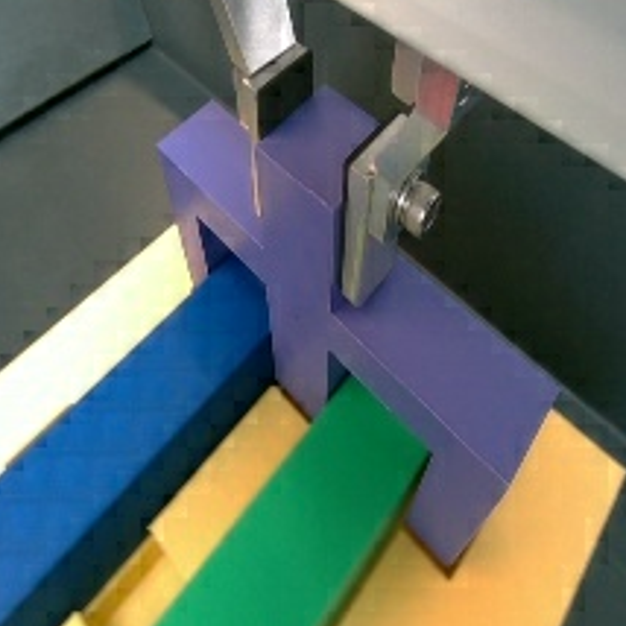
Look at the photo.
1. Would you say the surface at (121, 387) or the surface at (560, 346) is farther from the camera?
It would be the surface at (560, 346).
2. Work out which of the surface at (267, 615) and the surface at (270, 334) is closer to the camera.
It's the surface at (267, 615).
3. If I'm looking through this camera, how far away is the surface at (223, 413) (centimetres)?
Roughly 18.9 cm from the viewpoint.
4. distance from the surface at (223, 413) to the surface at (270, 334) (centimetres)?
The distance is about 3.1 cm.
